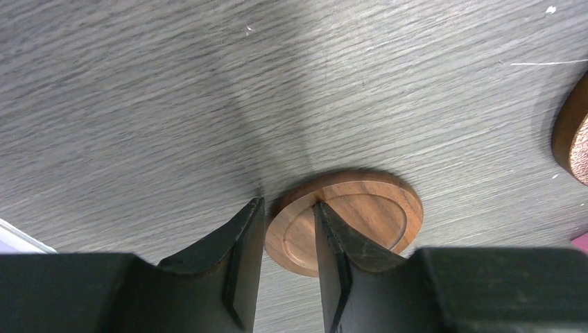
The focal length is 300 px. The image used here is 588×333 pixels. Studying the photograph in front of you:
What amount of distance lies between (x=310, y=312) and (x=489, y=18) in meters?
0.23

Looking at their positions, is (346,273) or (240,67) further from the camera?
(240,67)

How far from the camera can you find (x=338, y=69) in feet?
0.36

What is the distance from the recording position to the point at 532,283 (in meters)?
0.03

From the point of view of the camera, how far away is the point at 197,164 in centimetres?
13.2

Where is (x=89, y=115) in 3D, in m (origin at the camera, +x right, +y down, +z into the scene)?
(-0.077, -0.020, 0.111)

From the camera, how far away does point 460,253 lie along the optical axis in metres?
0.03

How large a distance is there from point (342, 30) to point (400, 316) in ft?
0.30

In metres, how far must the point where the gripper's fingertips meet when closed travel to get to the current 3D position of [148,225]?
0.07

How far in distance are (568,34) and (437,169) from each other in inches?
2.81

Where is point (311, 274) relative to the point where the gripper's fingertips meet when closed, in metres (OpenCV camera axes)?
(0.014, 0.051, 0.045)

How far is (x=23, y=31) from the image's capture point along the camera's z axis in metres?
0.09

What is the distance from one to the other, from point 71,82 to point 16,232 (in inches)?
3.86

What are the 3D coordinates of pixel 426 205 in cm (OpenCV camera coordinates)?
(7.5, 2.1, 17.0)

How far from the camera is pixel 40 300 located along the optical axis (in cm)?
3.0

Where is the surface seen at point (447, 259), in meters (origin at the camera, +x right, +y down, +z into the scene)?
(0.017, 0.010, 0.033)

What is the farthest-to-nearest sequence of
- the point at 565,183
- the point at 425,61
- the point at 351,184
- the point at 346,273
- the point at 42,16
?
1. the point at 565,183
2. the point at 351,184
3. the point at 425,61
4. the point at 42,16
5. the point at 346,273

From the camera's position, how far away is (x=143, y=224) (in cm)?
15.4

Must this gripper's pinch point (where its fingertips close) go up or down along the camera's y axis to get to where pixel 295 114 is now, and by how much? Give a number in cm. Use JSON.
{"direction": "up", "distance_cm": 3.9}

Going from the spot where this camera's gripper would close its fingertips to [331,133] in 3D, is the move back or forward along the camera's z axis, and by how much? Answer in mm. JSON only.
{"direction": "back", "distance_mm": 20}

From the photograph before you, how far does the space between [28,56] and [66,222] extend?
0.09m

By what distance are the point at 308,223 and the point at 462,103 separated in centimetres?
9.2

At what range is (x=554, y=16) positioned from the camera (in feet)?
0.35

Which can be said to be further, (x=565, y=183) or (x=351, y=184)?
(x=565, y=183)

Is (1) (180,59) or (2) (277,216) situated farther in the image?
(2) (277,216)

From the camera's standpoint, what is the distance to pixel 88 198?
0.14 metres

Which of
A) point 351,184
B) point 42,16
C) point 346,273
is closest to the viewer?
point 346,273
